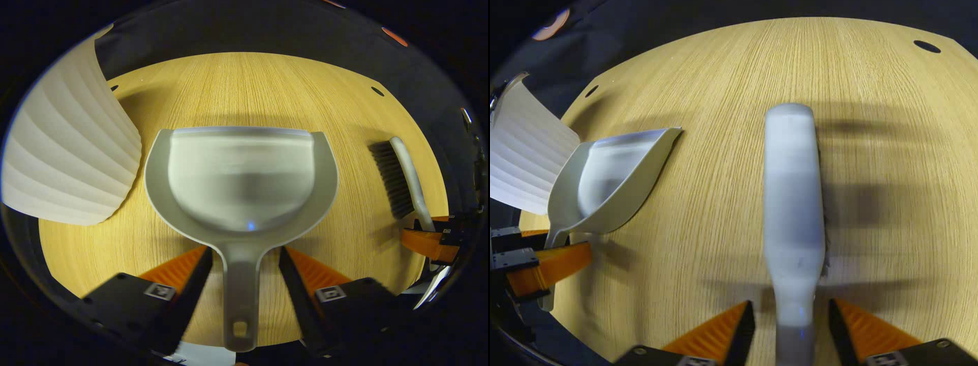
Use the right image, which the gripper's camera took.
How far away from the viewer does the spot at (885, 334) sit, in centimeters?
About 6.2 centimeters
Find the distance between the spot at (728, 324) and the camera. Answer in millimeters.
About 94 millimeters
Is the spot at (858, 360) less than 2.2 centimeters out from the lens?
No
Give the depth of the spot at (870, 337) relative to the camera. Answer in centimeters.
About 6.4 centimeters
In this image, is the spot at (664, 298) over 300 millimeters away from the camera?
No
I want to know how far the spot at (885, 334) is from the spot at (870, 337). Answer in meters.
About 0.008 meters
